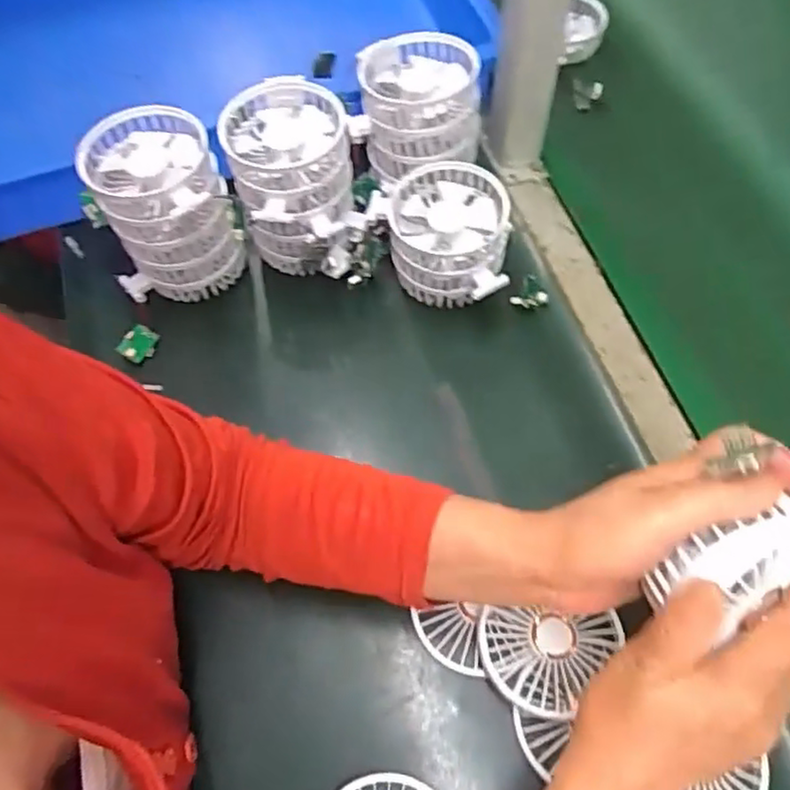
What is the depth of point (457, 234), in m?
0.497
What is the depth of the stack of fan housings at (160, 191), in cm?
52.5
